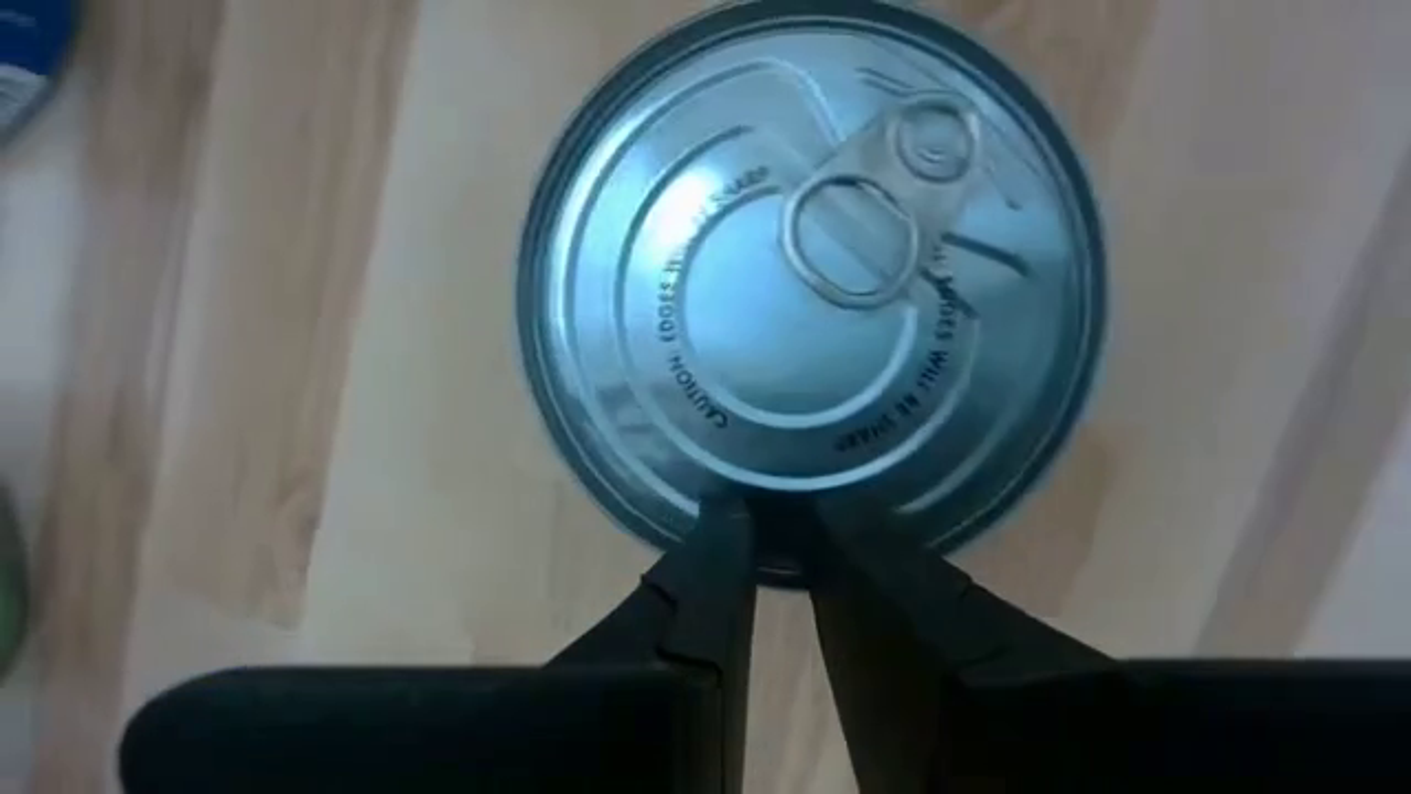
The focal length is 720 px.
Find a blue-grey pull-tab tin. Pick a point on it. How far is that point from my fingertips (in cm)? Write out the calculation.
Where the fingertips would meet: pixel (778, 528), depth ≈ 11.0 cm
Blue-grey pull-tab tin: pixel (816, 267), depth ≈ 10.4 cm
Ahead = object depth - fingertip depth = 10.4 - 11.0 = -0.6 cm
Right of the fingertips ≈ 0.5 cm
Down from the fingertips ≈ -3.9 cm
Total distance = √(ahead² + right² + down²) = √((-0.6)² + 0.5² + (-3.9)²) = 4.0 cm
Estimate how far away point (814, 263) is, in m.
0.104
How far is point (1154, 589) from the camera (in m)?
0.120
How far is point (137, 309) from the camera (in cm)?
14.7
